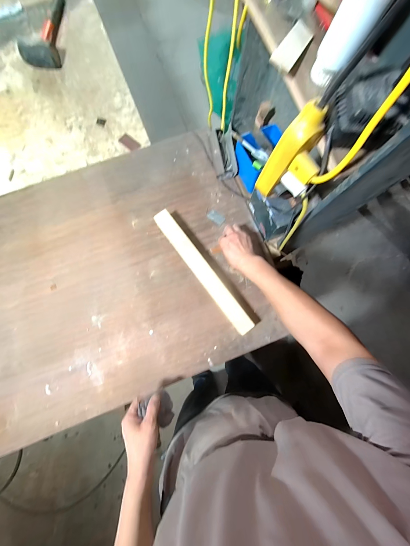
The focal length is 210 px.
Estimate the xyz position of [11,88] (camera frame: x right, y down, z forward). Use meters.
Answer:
(-0.704, -0.675, 0.778)

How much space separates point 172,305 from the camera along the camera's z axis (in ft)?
1.960

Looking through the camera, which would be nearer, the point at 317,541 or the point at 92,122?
the point at 317,541

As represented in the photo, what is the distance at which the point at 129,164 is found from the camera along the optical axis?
69.0 centimetres

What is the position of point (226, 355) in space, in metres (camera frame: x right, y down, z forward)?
(0.057, 0.225, 0.580)

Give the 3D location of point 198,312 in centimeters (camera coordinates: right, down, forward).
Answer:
(-1.9, 11.0, 59.7)

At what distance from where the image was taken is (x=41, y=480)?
130.4 centimetres

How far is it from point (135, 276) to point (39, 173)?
1.665ft

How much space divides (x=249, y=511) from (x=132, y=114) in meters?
1.027

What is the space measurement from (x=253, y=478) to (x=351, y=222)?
66.89 inches

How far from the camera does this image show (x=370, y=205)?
163.7 centimetres

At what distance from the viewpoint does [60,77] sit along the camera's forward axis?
2.596ft

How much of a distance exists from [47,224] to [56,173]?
206 millimetres

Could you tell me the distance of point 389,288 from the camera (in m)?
1.502

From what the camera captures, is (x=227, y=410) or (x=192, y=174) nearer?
(x=227, y=410)

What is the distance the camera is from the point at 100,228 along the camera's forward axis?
63.5cm

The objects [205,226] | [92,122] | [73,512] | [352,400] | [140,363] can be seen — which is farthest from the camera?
[73,512]

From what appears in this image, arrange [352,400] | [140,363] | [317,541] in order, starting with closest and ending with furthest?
1. [317,541]
2. [352,400]
3. [140,363]

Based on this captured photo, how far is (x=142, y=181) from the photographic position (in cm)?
67.0

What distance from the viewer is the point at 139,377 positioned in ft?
1.843

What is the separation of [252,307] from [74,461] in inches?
63.07

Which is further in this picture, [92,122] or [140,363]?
[92,122]

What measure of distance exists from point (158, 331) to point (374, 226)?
177.1 centimetres
